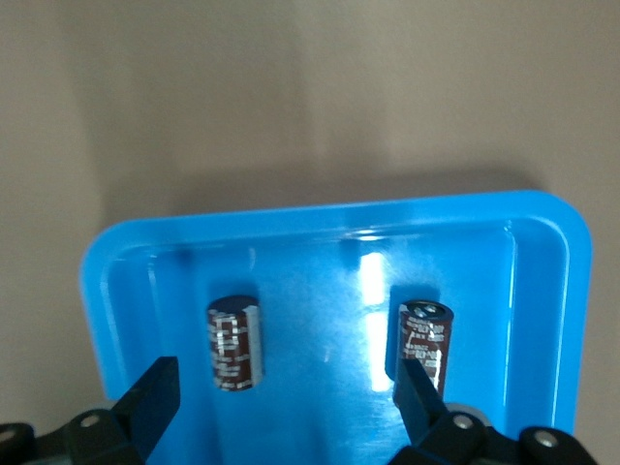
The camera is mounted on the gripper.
<question>Give the along-axis distance from the fingertip plane to the dark brown electrolytic capacitor at 424,319.</question>
<answer>Around 3.8 centimetres to go.</answer>
<question>Determine the left-right offset of the dark brown electrolytic capacitor at 424,319 from the fingertips.</question>
<answer>7.0 centimetres to the right, roughly.</answer>
<question>camera image wise should i go up or down to be aiming at the dark brown electrolytic capacitor at 424,319</question>
<answer>Up.</answer>
